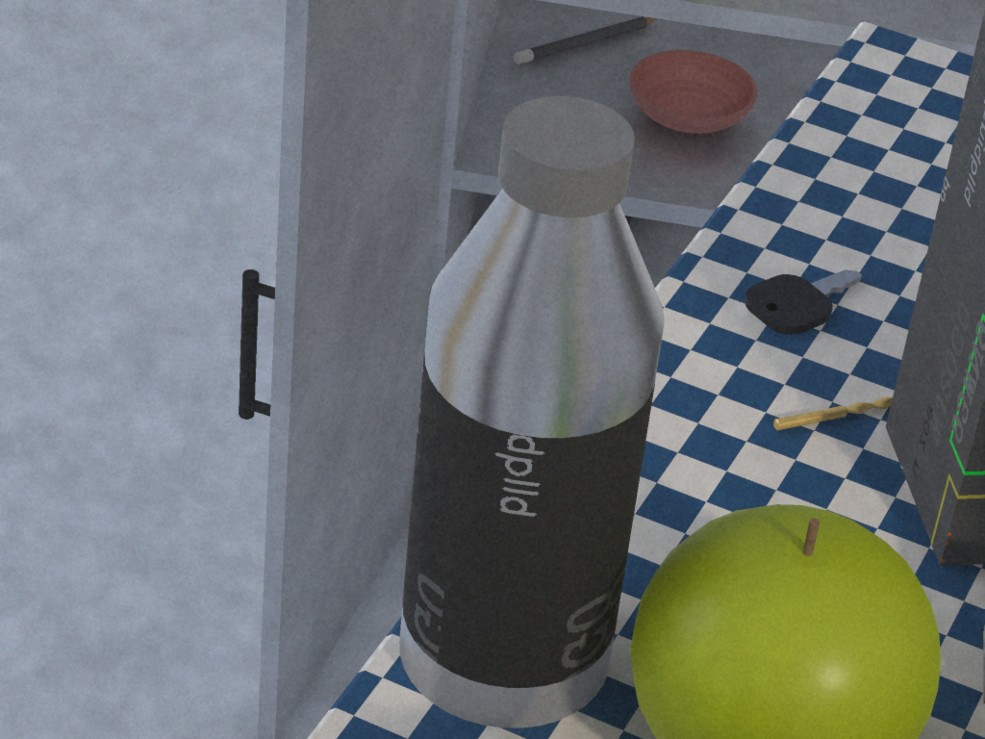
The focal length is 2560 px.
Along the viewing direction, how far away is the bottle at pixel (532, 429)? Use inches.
23.6 inches.
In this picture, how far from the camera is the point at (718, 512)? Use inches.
Maybe 28.9 inches.
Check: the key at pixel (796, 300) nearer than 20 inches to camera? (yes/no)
No
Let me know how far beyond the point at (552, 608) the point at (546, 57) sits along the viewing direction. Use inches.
The gap is 54.9 inches.
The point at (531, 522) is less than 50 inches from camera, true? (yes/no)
Yes
